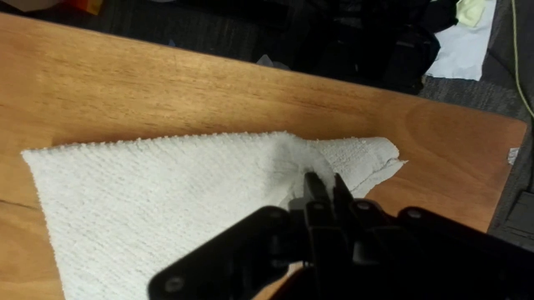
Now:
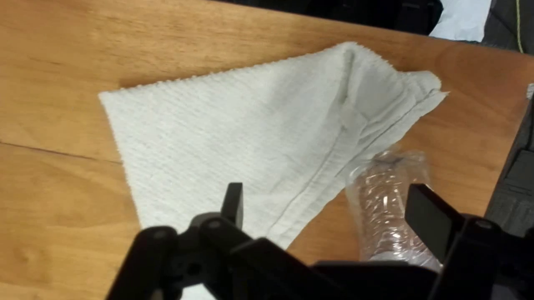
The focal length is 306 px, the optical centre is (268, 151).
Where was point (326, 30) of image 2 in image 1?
[287, 82]
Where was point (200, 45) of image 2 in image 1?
[151, 92]
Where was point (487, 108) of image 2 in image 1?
[464, 172]
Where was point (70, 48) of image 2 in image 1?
[13, 90]
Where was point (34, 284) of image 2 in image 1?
out of view
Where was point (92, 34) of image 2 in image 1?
[37, 76]
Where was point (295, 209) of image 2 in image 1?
hidden
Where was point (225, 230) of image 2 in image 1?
on the gripper
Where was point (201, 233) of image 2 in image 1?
on the gripper
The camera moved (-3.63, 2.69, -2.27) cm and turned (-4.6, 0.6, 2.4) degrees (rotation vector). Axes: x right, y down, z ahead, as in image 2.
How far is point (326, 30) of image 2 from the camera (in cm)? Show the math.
Same point in image 1: (287, 82)
Lens distortion: small
With the camera's turn undone = (287, 82) rotated by (4.6, -0.6, -2.4) degrees = (281, 55)
Disparity in x = 281 - 326 = -45 px
Pixels from centre = 281 - 268 = 13 px
Depth = (focal length * move right - pixels from centre * move ahead) / disparity = (306 * (-3.63) - 13 * (-2.27)) / (-45) = (-1110.78 - (-29.51)) / (-45) = -1081.27 / (-45) = 24.0 cm
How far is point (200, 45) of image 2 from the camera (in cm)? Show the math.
Same point in image 1: (151, 92)
Lens distortion: small
With the camera's turn undone = (151, 92) rotated by (4.6, -0.6, -2.4) degrees = (142, 71)
Disparity in x = 142 - 200 = -58 px
Pixels from centre = 142 - 268 = -126 px
Depth = (focal length * move right - pixels from centre * move ahead) / disparity = (306 * (-3.63) - (-126) * (-2.27)) / (-58) = (-1110.78 - 286.02) / (-58) = -1396.8 / (-58) = 24.1 cm
